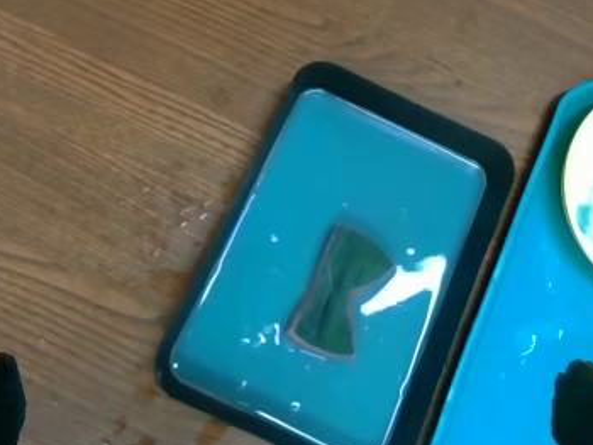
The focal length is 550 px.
[request] Need the left-right offset of the black-rimmed tray at x=254, y=308 wrt the fingertips.
[reply] Left 2.6 centimeters.
[request] How far ahead, along the approach direction, is the black-rimmed tray at x=254, y=308 from the gripper fingers?
[reply] 26.2 centimeters.
